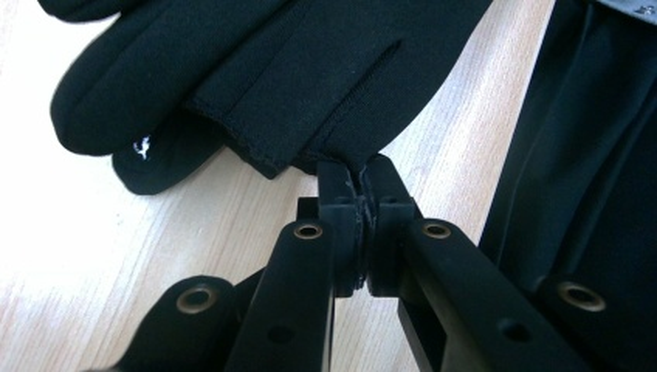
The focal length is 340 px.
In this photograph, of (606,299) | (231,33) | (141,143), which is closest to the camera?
(606,299)

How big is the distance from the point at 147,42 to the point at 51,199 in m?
0.081

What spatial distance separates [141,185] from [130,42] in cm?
5.6

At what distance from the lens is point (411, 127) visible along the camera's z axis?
0.509ft

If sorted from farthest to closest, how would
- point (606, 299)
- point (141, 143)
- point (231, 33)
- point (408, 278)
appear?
point (141, 143)
point (231, 33)
point (408, 278)
point (606, 299)

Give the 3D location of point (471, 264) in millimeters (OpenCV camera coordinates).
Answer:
(28, 15, 65)

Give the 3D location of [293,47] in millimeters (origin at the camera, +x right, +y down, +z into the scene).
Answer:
(-11, -47, 114)

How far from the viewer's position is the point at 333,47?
11.3 centimetres

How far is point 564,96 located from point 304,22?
178 millimetres

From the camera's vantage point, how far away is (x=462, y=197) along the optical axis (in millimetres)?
158

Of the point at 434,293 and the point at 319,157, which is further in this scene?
the point at 319,157

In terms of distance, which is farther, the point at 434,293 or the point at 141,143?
the point at 141,143

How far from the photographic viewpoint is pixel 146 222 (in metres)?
0.136

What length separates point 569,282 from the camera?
0.061 metres

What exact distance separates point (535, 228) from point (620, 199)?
0.045 metres

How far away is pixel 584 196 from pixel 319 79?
0.166m

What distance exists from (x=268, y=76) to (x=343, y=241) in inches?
2.48

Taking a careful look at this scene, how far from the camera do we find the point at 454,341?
0.055 meters

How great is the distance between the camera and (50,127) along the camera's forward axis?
0.432 feet

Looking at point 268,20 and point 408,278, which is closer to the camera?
point 408,278

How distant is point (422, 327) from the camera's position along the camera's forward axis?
0.074 meters

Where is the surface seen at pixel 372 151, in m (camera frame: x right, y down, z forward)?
(0.014, -0.011, 0.104)

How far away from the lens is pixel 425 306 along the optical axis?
0.076 m
